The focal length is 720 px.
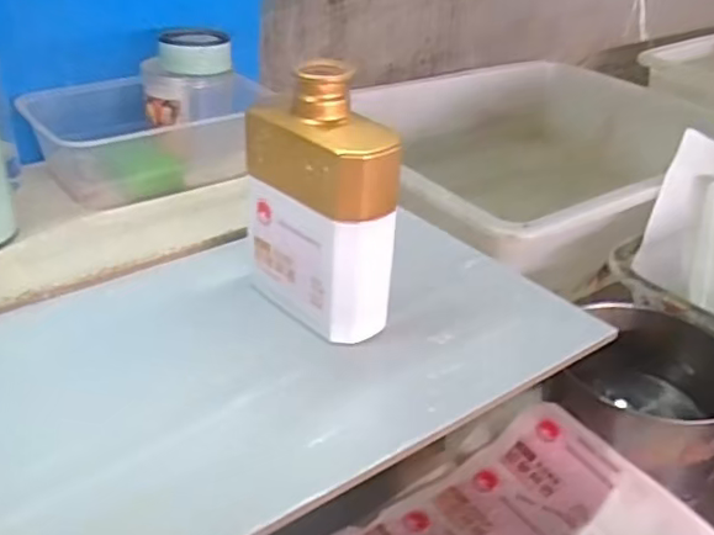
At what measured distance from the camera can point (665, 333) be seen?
1.873 feet

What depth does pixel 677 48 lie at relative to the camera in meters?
1.13

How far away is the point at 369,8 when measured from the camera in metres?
0.82

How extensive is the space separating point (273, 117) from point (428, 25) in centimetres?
53.7

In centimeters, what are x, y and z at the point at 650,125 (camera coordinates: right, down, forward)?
(40.0, -19.5, 99.9)

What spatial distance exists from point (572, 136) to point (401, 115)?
252 mm

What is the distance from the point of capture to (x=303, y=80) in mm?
419

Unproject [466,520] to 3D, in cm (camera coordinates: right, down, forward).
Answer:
(7.6, 17.6, 50.1)

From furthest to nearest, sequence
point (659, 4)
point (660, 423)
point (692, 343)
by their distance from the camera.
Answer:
point (659, 4), point (692, 343), point (660, 423)

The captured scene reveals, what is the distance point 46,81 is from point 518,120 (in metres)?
0.64

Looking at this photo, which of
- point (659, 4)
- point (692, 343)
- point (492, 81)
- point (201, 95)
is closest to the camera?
point (692, 343)

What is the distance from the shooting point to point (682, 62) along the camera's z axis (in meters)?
1.13

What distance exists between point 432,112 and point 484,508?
1.998ft

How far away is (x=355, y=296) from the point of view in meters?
0.45

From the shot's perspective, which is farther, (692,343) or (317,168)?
(692,343)

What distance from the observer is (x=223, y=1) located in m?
0.72

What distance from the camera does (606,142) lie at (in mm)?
1019

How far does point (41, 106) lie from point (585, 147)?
729 mm

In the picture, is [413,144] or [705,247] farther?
[413,144]

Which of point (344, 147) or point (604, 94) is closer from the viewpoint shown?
point (344, 147)

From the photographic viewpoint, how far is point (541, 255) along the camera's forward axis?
0.63m

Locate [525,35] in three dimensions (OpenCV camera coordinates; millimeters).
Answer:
(236, -325, 1014)

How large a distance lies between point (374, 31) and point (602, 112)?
362 mm
